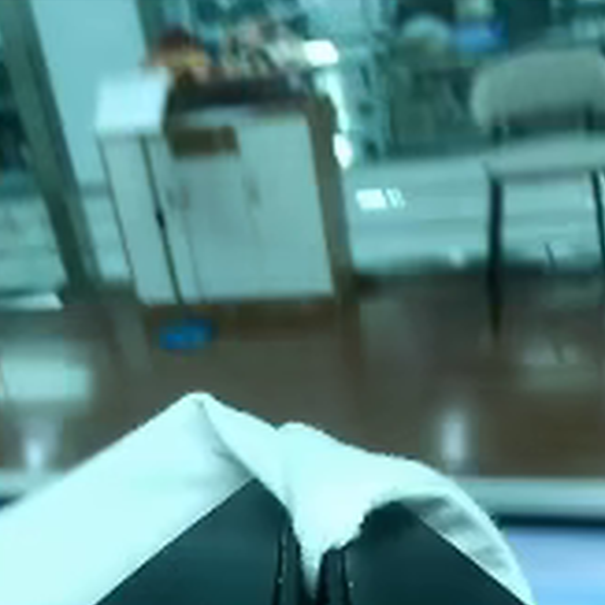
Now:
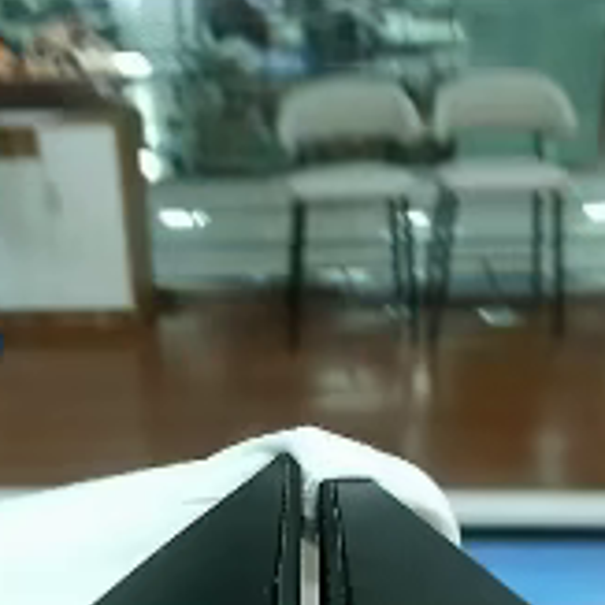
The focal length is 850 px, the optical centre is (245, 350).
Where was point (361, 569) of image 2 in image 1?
on the gripper
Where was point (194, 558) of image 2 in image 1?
on the gripper
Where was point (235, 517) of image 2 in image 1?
on the gripper
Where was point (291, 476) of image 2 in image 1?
on the gripper
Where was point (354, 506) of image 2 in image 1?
on the gripper
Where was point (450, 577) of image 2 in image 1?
on the gripper
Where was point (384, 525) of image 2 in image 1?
on the gripper
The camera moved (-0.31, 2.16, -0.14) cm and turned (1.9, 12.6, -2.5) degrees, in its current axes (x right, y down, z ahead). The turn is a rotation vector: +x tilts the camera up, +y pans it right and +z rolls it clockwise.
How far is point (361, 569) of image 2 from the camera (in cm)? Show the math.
Same point in image 1: it moves with the camera, so can't triangulate
Estimated depth ≈ 11.8 cm
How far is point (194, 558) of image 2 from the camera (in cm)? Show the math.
Same point in image 1: it moves with the camera, so can't triangulate
Estimated depth ≈ 11.8 cm
